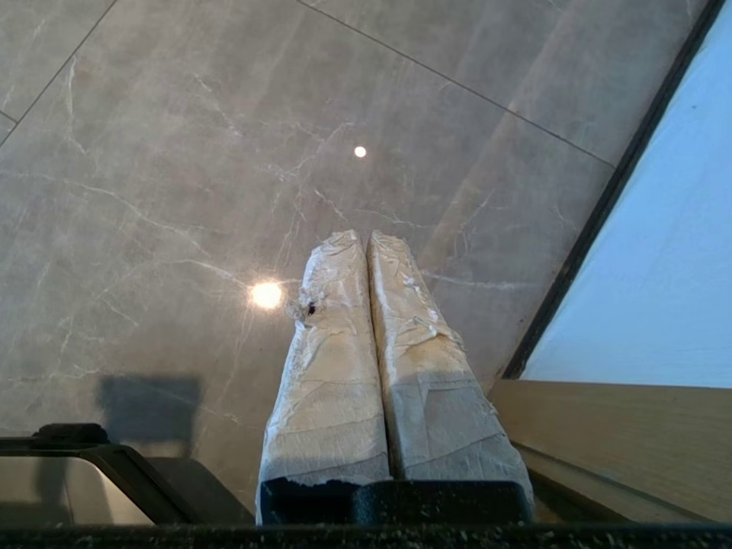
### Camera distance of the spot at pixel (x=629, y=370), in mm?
401 millimetres

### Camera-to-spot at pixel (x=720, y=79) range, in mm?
593 millimetres

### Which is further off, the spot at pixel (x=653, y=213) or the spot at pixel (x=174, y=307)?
the spot at pixel (x=174, y=307)

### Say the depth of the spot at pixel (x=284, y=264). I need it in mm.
690 millimetres

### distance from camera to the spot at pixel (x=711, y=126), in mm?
539 millimetres

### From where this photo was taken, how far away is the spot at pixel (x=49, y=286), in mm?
660 millimetres

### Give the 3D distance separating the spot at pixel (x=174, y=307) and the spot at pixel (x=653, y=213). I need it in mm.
593 millimetres

